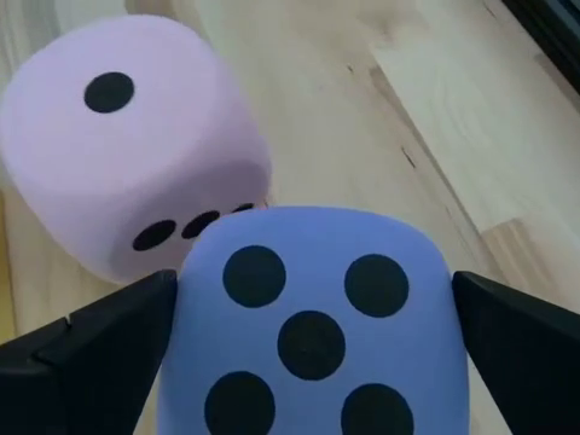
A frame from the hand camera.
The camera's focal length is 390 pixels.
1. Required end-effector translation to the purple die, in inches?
2.0 in left, 1.5 in up, 1.2 in forward
